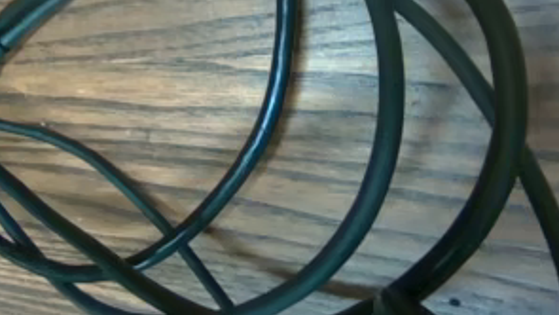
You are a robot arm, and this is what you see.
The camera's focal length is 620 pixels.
Looking at point (x=512, y=67) and point (x=556, y=114), the one further back is point (x=556, y=114).
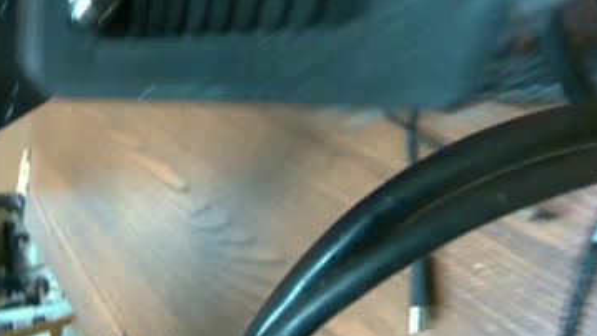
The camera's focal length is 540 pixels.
Looking at point (x=163, y=326) and point (x=587, y=326), the one further back is point (x=163, y=326).
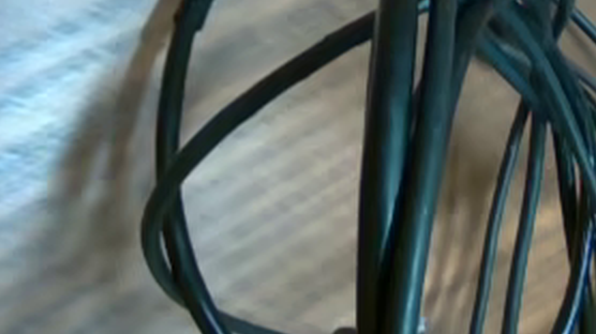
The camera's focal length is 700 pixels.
Looking at point (x=524, y=146) and point (x=273, y=277), the one further back is point (x=524, y=146).
